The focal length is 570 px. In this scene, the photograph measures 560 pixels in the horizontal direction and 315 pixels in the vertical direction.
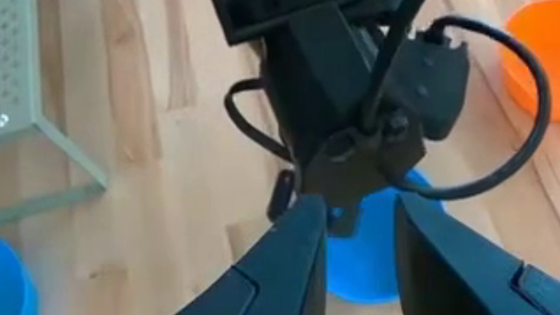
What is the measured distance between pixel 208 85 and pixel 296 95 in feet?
1.100

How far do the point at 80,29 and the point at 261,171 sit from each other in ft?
0.866

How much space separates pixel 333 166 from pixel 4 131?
269mm

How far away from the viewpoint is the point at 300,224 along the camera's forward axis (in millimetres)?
92

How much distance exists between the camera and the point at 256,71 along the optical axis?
56.8cm

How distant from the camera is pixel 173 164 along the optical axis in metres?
0.537

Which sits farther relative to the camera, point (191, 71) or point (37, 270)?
point (191, 71)

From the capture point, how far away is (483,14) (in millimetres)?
566

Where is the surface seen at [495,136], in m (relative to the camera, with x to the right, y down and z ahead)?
(0.196, -0.019, 0.510)

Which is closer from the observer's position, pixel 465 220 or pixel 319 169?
pixel 319 169

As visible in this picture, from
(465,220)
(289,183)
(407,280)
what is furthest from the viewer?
(465,220)

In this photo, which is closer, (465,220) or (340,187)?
(340,187)

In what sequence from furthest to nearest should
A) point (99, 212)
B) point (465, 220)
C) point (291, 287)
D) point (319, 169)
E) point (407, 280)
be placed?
point (99, 212) > point (465, 220) > point (319, 169) > point (407, 280) > point (291, 287)

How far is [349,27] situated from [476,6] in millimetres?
384

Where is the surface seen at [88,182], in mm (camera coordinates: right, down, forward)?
(-173, 22, 538)

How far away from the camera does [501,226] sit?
476 millimetres

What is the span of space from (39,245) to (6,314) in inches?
2.39

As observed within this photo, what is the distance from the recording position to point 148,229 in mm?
513

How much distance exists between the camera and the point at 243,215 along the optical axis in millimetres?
508

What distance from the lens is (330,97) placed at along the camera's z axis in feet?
0.758

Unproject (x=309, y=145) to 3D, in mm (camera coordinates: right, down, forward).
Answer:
(13, -5, 242)

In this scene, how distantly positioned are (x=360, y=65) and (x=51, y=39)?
0.478 meters

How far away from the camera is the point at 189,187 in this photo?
0.526m
